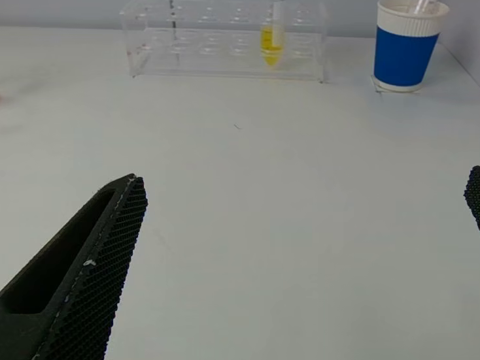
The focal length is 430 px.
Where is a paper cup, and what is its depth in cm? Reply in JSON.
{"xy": [408, 30], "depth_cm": 45.4}
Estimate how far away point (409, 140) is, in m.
0.42
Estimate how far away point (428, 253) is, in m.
0.30
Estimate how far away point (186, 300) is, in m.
0.26
